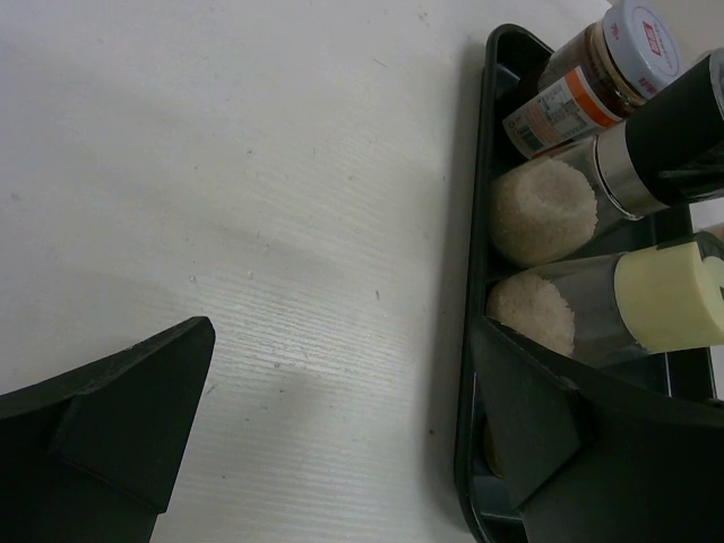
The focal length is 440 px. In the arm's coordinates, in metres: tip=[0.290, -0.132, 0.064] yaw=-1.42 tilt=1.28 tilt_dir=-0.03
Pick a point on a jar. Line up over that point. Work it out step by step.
Jar: pixel (625, 59)
Going straight down, the gripper lands at: (281, 351)
Error right in the picture ~ 0.150 m
Error up in the picture ~ 0.156 m
Picture right, in the arm's axes = (cos(yaw), sin(yaw)) = (cos(-1.42), sin(-1.42)) = (0.150, -0.989)
Picture up, in the arm's axes = (-sin(yaw), cos(yaw)) = (0.989, 0.150)
Move = error right * picture right + error up * picture up = 0.150 * (0.150, -0.989) + 0.156 * (0.989, 0.150) = (0.177, -0.125) m
New position = tip + move = (0.290, -0.132) + (0.177, -0.125) = (0.467, -0.257) m
Distance to move = sqrt(0.177**2 + (-0.125)**2) = 0.217 m
Lined up before moving (within 0.02 m)? 0.217 >= 0.02, so no
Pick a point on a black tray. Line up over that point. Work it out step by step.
Black tray: pixel (674, 373)
Going straight down, the gripper lands at: (281, 351)
Error right in the picture ~ 0.321 m
Error up in the picture ~ 0.010 m, ignoring height (the point only appears below the landing spot because of the viewpoint)
Picture right, in the arm's axes = (cos(yaw), sin(yaw)) = (cos(-1.42), sin(-1.42)) = (0.150, -0.989)
Picture up, in the arm's axes = (-sin(yaw), cos(yaw)) = (0.989, 0.150)
Move = error right * picture right + error up * picture up = 0.321 * (0.150, -0.989) + 0.010 * (0.989, 0.150) = (0.058, -0.316) m
New position = tip + move = (0.290, -0.132) + (0.058, -0.316) = (0.348, -0.448) m
Distance to move = sqrt(0.058**2 + (-0.316)**2) = 0.321 m
Lined up before moving (within 0.02 m)? 0.321 >= 0.02, so no
